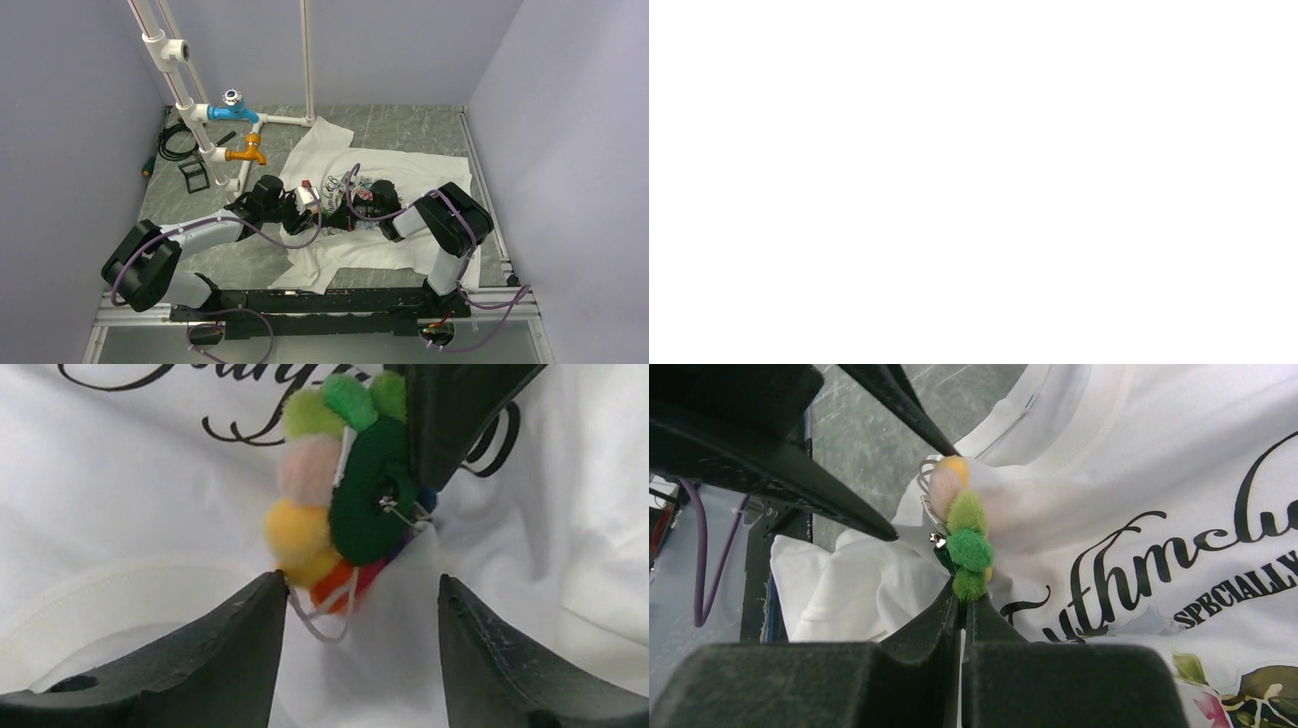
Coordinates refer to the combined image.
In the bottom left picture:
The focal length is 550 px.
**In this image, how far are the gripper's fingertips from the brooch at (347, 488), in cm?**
2.8 cm

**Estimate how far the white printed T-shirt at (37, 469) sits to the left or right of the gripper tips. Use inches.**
5.1 in to the left

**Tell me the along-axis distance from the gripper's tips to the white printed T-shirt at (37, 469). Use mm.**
67 mm

